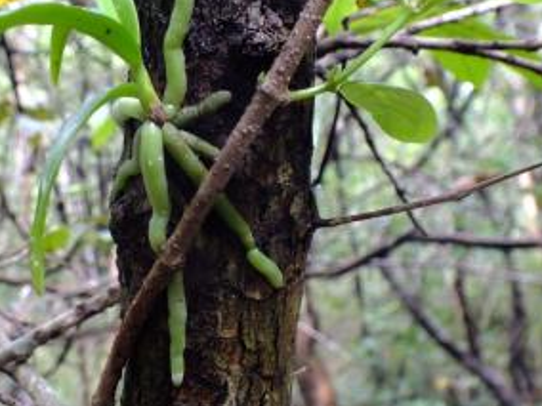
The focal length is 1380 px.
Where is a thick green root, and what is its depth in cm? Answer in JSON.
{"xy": [222, 206], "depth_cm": 45.2}
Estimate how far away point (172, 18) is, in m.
0.463
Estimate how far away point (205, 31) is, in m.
0.464
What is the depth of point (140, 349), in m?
0.464
